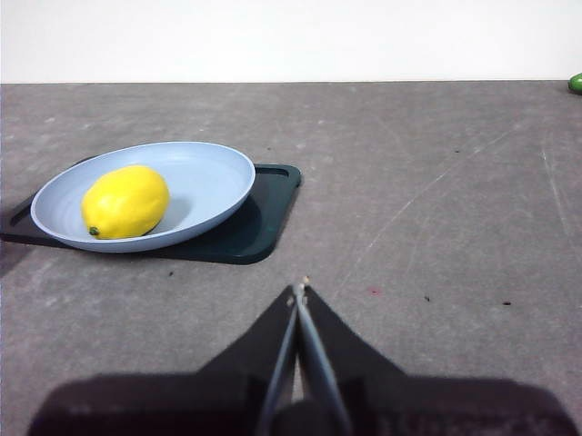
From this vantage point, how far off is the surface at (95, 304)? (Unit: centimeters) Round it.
30 cm.
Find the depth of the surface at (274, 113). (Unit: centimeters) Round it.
62 cm.
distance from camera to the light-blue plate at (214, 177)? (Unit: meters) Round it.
0.43 m.
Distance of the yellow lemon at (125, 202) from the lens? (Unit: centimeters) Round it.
32 cm.
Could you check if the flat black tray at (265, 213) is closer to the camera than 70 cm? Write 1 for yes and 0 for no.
1
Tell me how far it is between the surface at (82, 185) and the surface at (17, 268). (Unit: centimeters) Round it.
11 cm.
